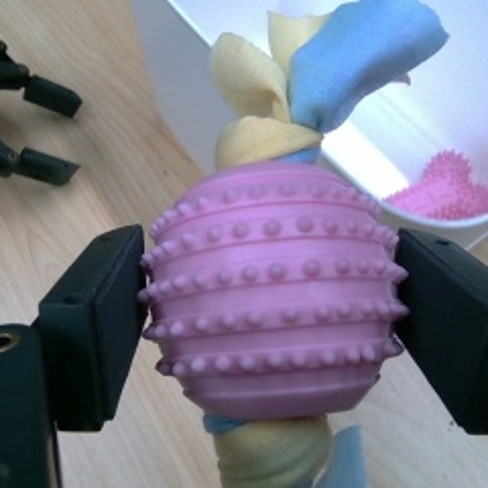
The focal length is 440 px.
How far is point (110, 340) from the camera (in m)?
0.08
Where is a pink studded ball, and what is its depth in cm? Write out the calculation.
Location: (273, 273)
Endpoints: (261, 163), (286, 418)
Size in the image = √((286 − 261)² + (418 − 163)²) = 256 px
Real size ≈ 4.8 cm
Depth = focal length × real size / size in the image = 440 × 4.8 / 256 = 8.2 cm
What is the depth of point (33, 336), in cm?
6.9
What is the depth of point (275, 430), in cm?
8.2
